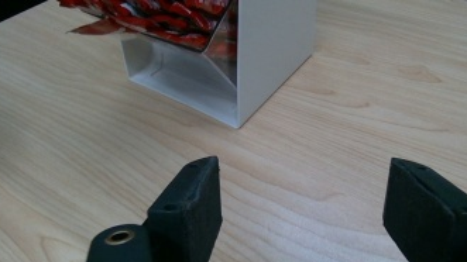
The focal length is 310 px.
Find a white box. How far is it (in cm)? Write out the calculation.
Pixel: (210, 83)
Endpoints: (156, 91), (314, 39)
Apparent span = √((314 - 156)² + (91 - 39)²) = 166 px
Real span ≈ 15.8 cm
Depth = focal length · real span / apparent span = 310 · 15.8 / 166 = 29.5 cm
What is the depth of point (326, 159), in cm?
22.9
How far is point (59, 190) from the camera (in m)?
0.223
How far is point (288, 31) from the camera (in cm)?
25.3
